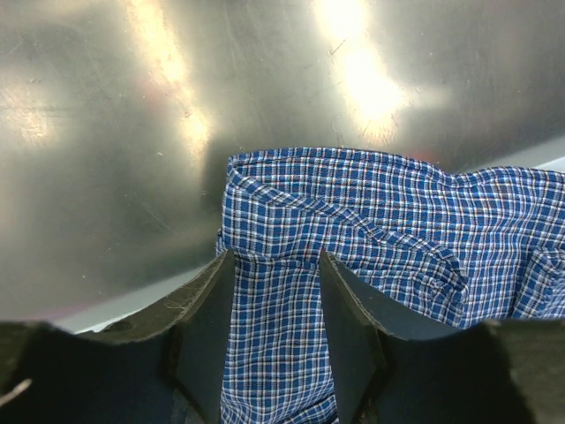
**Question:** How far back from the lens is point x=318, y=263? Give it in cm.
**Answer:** 17

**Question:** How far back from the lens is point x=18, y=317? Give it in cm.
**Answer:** 19

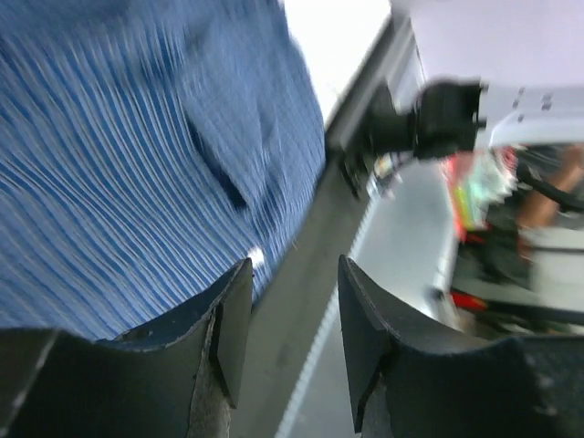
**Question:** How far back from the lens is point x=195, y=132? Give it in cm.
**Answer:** 22

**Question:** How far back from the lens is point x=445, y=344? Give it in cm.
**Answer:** 6

